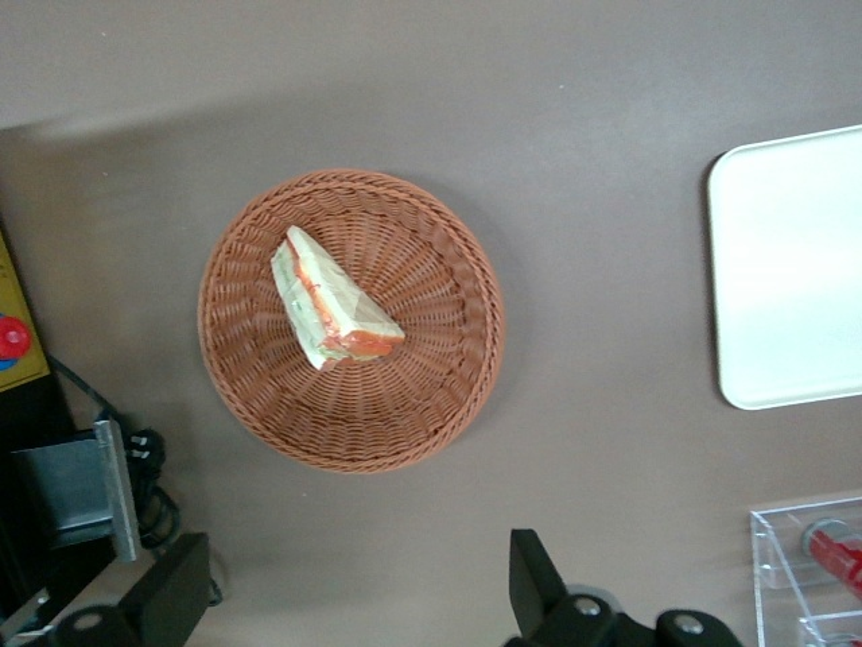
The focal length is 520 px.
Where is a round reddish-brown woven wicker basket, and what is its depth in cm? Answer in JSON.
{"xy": [381, 414], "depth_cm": 55.7}
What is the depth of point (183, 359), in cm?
56.6
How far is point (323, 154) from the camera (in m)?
0.516
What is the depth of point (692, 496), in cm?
57.4
